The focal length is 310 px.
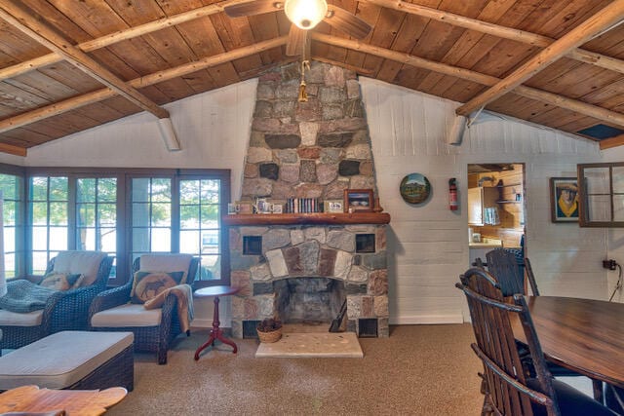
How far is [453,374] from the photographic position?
2.66m

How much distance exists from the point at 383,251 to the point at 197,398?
2254 mm

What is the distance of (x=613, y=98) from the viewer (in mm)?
3035

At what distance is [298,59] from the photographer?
3.90 m

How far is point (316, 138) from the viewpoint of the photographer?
3.85 meters

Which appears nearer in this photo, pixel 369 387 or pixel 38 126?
pixel 369 387

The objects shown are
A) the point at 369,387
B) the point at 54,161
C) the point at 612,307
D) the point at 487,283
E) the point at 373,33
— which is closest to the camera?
the point at 487,283

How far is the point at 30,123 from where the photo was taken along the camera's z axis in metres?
3.26

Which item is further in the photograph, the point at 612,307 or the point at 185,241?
the point at 185,241

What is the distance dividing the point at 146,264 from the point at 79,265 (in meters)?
0.70

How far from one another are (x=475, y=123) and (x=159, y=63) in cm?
371

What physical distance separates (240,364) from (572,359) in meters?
2.50

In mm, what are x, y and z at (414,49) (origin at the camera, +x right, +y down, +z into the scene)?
(1012, -1564, 3076)

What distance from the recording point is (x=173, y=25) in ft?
8.29

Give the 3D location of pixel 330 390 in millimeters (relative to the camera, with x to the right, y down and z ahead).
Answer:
(141, 1427, 2445)

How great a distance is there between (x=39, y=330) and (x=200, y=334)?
1.46m

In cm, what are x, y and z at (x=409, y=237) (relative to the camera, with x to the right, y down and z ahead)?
(124, 37, 396)

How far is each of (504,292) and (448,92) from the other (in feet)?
8.14

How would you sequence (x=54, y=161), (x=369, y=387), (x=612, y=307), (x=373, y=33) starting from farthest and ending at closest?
(x=54, y=161) → (x=373, y=33) → (x=369, y=387) → (x=612, y=307)

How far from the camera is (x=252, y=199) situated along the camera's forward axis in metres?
3.79

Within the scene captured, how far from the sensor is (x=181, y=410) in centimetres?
220

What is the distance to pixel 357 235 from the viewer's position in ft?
11.7

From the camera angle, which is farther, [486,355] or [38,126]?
[38,126]
